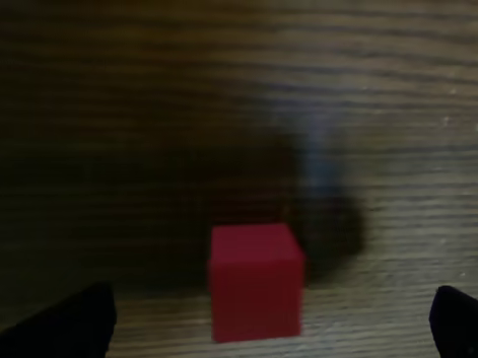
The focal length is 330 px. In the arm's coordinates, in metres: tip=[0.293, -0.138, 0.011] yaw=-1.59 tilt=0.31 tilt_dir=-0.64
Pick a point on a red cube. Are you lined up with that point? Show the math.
Red cube: at (255, 281)
Going straight down, the gripper lands at: (269, 304)
Offset right in the picture: about -0.005 m
Offset up in the picture: about 0.011 m
Picture right, in the arm's axes = (cos(yaw), sin(yaw)) = (cos(-1.59), sin(-1.59)) = (-0.019, -1.000)
Picture up, in the arm's axes = (-sin(yaw), cos(yaw)) = (1.000, -0.019)
Move = offset right * picture right + offset up * picture up = -0.005 * (-0.019, -1.000) + 0.011 * (1.000, -0.019) = (0.011, 0.005) m
Goal = tip + move = (0.293, -0.138) + (0.011, 0.005) = (0.304, -0.133) m
Length of the move = sqrt(0.011^2 + 0.005^2) = 0.012 m
Lined up (within 0.02 m)? 0.012 < 0.02, so yes
